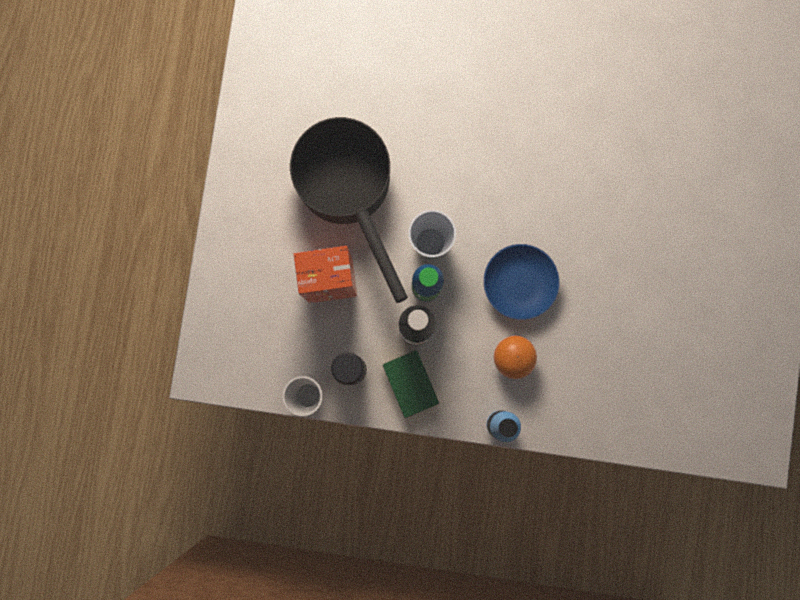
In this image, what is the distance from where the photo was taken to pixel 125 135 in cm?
236.5

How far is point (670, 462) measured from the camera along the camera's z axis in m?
1.65

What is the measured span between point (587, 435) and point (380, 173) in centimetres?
58.6

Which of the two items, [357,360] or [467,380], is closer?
[357,360]

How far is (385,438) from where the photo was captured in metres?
2.30

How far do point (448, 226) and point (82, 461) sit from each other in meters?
1.21

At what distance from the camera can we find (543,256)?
1.66m

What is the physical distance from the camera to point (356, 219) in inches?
65.20

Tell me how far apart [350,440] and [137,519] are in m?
0.54

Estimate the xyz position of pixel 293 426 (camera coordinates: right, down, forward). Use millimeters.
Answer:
(-257, 306, 2300)

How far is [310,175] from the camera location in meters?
1.69

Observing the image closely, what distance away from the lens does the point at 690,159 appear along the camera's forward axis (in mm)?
1697

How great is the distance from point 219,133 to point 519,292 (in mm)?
605

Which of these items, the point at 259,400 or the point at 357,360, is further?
the point at 259,400

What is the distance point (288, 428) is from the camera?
2.30 meters

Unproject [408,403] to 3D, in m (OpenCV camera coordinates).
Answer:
(0.015, 0.177, 1.632)
